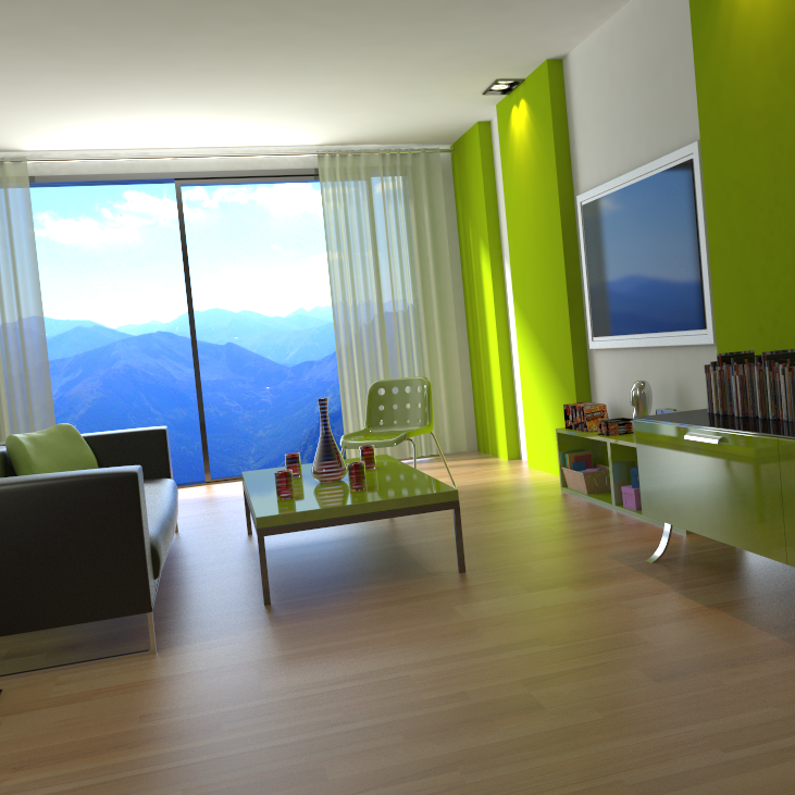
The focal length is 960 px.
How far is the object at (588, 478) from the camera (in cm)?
570.2
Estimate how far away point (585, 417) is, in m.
5.595
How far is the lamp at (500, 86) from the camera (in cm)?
646.5
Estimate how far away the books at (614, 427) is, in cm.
528.3
